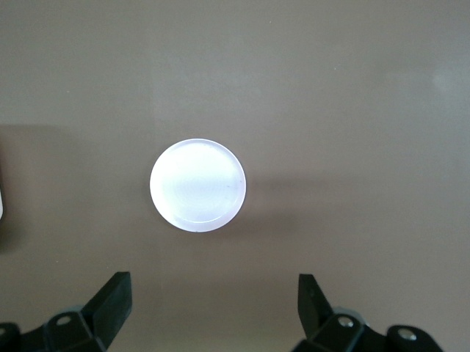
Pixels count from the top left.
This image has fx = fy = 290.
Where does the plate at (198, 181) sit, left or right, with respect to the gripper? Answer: left
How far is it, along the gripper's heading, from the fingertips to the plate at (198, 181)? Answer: 0.405 meters
